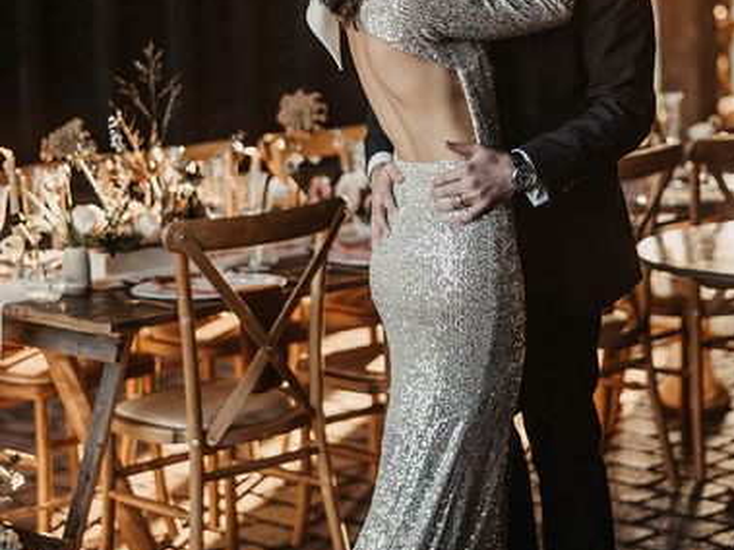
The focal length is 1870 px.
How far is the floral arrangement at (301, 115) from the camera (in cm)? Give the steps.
Edge pixels: (276, 113), (327, 113)
Actual size ≈ 17.6 cm
Size in the image = 327 − 276 = 51 px
Distance from the camera = focal length × actual size ÷ size in the image = 1870 × 17.6 ÷ 51 = 645.3 cm
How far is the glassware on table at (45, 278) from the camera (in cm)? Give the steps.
Edge pixels: (42, 250), (42, 300)
Actual size ≈ 13.3 cm
Size in the image = 300 − 250 = 50 px
Distance from the camera = focal length × actual size ÷ size in the image = 1870 × 13.3 ÷ 50 = 497.4 cm
